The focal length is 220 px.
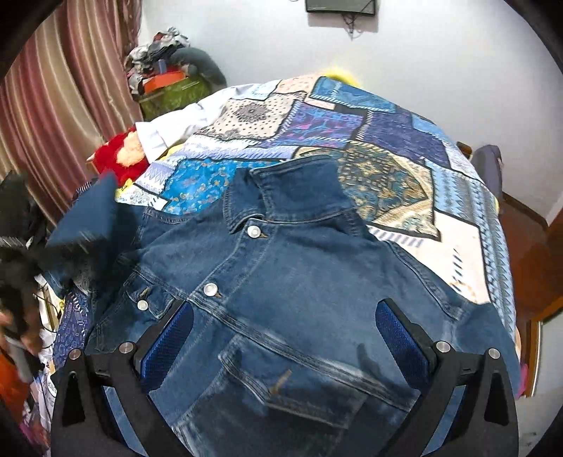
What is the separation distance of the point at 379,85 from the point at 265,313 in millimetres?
1451

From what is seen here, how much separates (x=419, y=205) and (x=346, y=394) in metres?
0.273

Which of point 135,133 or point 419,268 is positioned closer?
point 419,268

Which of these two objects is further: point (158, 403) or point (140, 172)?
point (140, 172)

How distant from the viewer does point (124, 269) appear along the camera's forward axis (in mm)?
293

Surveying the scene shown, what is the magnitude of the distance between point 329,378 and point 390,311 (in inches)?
4.09

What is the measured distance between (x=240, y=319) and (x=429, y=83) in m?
1.515

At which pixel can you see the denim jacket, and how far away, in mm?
(282,281), 239 mm

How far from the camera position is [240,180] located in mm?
328

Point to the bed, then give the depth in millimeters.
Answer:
(405, 197), 283 millimeters

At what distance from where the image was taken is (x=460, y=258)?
8.32 inches

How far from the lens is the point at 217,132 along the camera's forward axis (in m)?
0.526

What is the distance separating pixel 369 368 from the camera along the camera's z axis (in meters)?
0.155

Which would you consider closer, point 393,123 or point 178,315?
point 178,315

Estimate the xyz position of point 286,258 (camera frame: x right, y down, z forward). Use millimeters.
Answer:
(4, 26, 261)

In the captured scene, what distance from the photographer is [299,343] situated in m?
0.183

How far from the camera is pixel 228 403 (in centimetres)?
14.5

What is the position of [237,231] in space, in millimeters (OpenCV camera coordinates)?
(-67, -8, 311)

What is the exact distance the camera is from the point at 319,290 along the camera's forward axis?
22.3cm
